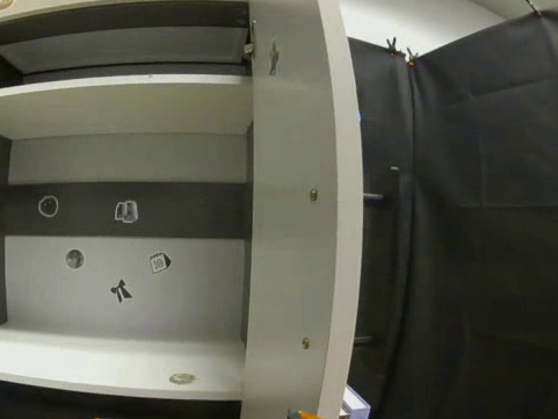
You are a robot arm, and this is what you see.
The spot at pixel (x=367, y=141) and the cabinet near (x=108, y=359): which of them is farther from the lens? Use a full sentence.
Given the spot at pixel (x=367, y=141) and the cabinet near (x=108, y=359), the farther one from the lens is the spot at pixel (x=367, y=141).
What's farther from the viewpoint: the spot at pixel (x=65, y=399) or the spot at pixel (x=104, y=14)? Use a full sentence.
Comparing the spot at pixel (x=104, y=14) and the spot at pixel (x=65, y=399), the more distant object is the spot at pixel (x=65, y=399).
quick q: the spot at pixel (x=273, y=118) farther from cam than the spot at pixel (x=433, y=318)?
no
Ranking the spot at pixel (x=383, y=390) and the spot at pixel (x=245, y=35) by distance from the camera, which comes out farther? Use a full sentence.
Comparing the spot at pixel (x=245, y=35) and the spot at pixel (x=383, y=390), the more distant object is the spot at pixel (x=383, y=390).
How far is the cabinet near (x=108, y=359) from the spot at pixel (x=245, y=35)? Use a full sentence.
Between the cabinet near (x=108, y=359) and the spot at pixel (x=245, y=35), the distance is 66.6 centimeters.
Can you measure the spot at pixel (x=383, y=390) to the spot at pixel (x=433, y=318)? Use a full sentence.
A string stretched from the spot at pixel (x=383, y=390) to the spot at pixel (x=433, y=318) would measure 34.3 centimeters.
